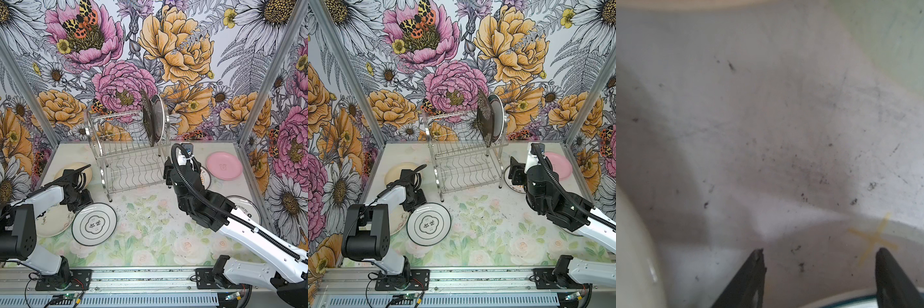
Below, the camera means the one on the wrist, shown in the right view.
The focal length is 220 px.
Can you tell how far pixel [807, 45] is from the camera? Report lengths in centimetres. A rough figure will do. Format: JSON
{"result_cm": 8}
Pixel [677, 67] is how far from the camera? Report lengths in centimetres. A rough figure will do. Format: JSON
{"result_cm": 9}
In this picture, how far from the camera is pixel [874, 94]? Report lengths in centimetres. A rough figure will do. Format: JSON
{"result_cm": 9}
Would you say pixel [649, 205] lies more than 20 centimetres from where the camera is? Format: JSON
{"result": false}
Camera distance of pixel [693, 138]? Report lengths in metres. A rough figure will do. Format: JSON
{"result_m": 0.10}
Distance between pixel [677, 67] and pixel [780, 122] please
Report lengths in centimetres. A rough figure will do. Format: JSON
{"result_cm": 4}
